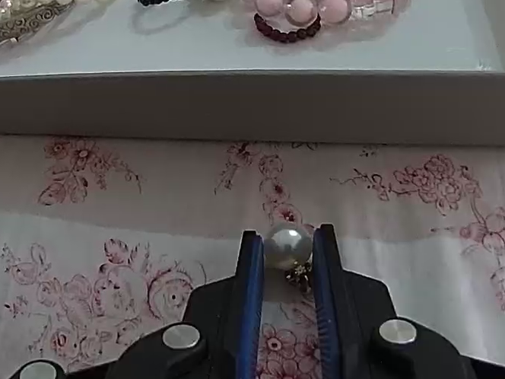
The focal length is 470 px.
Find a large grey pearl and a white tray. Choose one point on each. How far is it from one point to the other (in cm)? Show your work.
Large grey pearl: at (287, 246), depth ≈ 12.1 cm
White tray: at (489, 5), depth ≈ 18.8 cm
Offset in the image plane ≈ 12.2 cm
Depth offset = 18.8 - 12.1 = 6.7 cm
Straight-line distance = √(offset in the image plane² + depth offset²) = √(12.2² + 6.7²) = 13.9 cm
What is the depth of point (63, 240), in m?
0.136
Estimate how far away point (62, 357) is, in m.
0.112
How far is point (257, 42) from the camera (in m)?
0.185
